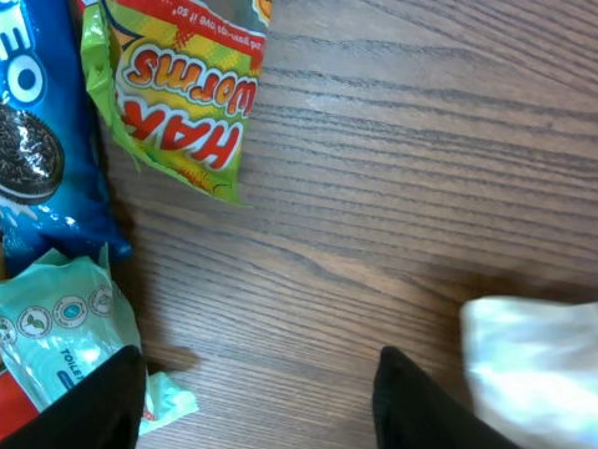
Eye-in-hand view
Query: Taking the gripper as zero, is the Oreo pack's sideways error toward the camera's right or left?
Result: Left
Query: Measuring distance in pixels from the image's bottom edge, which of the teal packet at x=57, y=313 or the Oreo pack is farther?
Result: The Oreo pack
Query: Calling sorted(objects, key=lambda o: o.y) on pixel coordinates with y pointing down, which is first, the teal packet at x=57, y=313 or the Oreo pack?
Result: The Oreo pack
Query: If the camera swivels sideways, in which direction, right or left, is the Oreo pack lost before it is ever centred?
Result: Right
